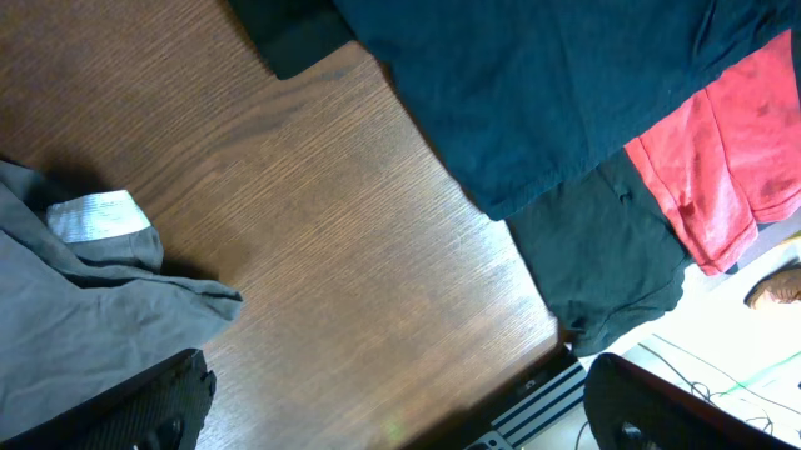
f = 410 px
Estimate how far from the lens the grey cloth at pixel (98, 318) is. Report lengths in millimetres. Approx. 255 millimetres
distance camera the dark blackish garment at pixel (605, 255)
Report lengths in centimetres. Approx. 34 centimetres
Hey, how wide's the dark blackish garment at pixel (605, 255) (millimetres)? Approx. 119 millimetres
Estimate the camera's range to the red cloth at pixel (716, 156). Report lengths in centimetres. Approx. 32 centimetres
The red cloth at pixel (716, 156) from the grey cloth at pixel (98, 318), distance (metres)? Approx. 0.46 metres
